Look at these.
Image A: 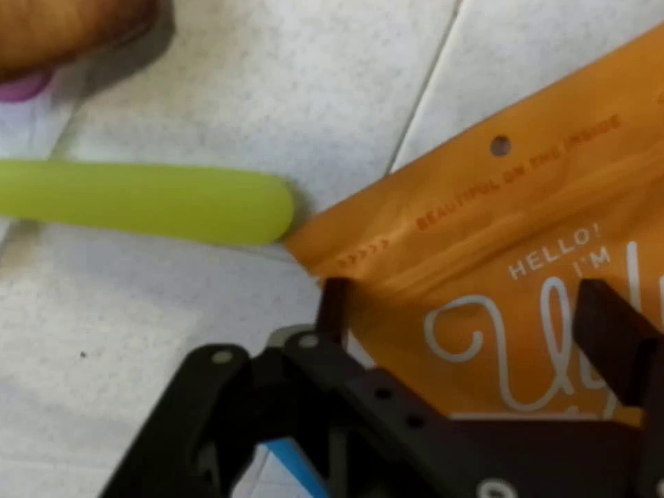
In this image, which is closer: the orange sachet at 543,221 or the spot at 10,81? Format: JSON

{"estimate": "spot at 10,81"}

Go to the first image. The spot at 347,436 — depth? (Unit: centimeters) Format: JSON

{"estimate_cm": 9.7}

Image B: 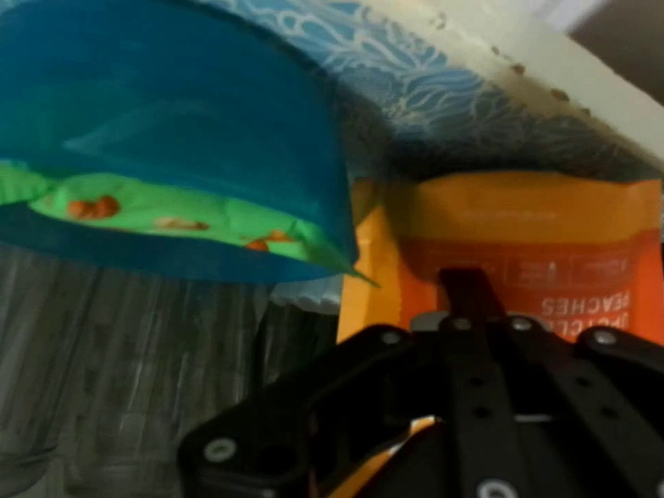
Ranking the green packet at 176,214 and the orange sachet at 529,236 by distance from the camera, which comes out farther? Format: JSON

{"estimate": "orange sachet"}

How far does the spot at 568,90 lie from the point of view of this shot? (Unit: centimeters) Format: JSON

{"estimate_cm": 14.0}

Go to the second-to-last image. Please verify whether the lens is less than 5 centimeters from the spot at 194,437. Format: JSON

{"estimate": false}

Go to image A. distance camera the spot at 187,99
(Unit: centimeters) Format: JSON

{"estimate_cm": 13.1}

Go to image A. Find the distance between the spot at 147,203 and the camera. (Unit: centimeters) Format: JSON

{"estimate_cm": 13.7}

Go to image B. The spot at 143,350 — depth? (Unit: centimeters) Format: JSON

{"estimate_cm": 29.3}

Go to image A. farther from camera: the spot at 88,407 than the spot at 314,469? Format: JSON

{"estimate": true}

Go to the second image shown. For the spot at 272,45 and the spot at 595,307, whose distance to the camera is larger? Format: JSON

{"estimate": "spot at 595,307"}

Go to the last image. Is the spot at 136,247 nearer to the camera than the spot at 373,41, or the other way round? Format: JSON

{"estimate": "spot at 373,41"}

